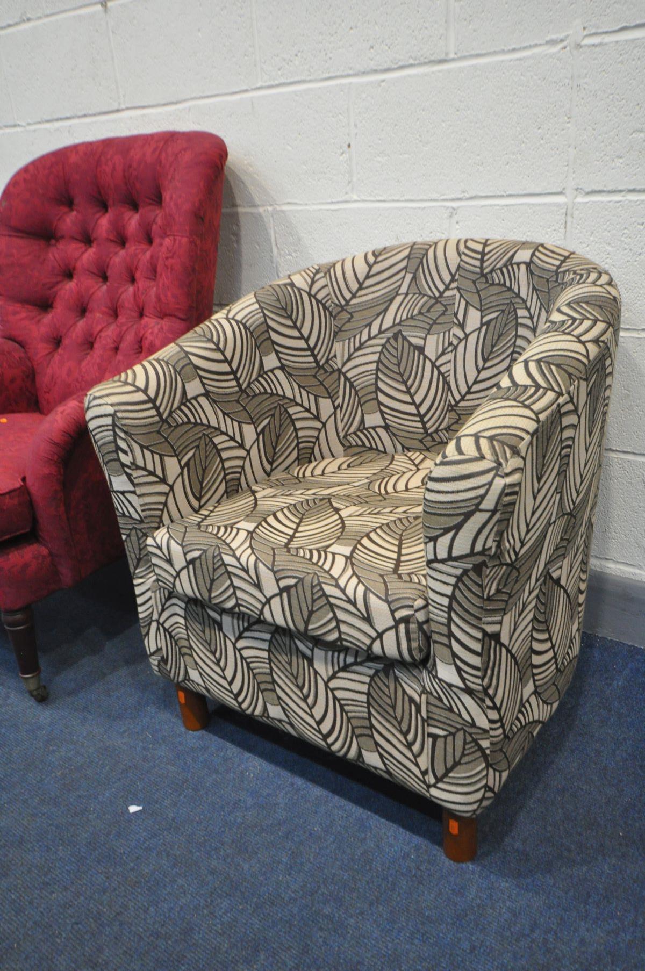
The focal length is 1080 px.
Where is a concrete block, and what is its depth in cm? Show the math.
Position in the image: (464, 129)
Endpoints: (356, 146), (567, 114)
Apparent size = sqrt((567 - 356)^2 + (146 - 114)^2) = 213 px
Actual size: about 41.1 cm
Distance = focal length * actual size / apparent size = 1080 * 41.1 / 213 = 208.4 cm
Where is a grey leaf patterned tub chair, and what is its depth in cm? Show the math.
Position in the image: (373, 506)
Endpoints: (320, 744), (436, 244)
Apparent size = sqrt((436 - 320)^2 + (744 - 244)^2) = 513 px
Actual size: about 84.5 cm
Distance = focal length * actual size / apparent size = 1080 * 84.5 / 513 = 177.9 cm
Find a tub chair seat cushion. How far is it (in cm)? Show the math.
Position in the image: (315, 553)
Endpoints: (150, 552), (423, 553)
Apparent size = sqrt((423 - 150)^2 + (553 - 552)^2) = 273 px
Actual size: about 43.5 cm
Distance = focal length * actual size / apparent size = 1080 * 43.5 / 273 = 172.1 cm
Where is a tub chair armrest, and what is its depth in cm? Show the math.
Position in the image: (521, 490)
Endpoints: (454, 684), (594, 269)
Apparent size = sqrt((594 - 454)^2 + (684 - 269)^2) = 438 px
Actual size: about 61.5 cm
Distance = focal length * actual size / apparent size = 1080 * 61.5 / 438 = 151.6 cm
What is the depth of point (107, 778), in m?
1.932
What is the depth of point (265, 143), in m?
2.347
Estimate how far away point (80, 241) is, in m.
2.472
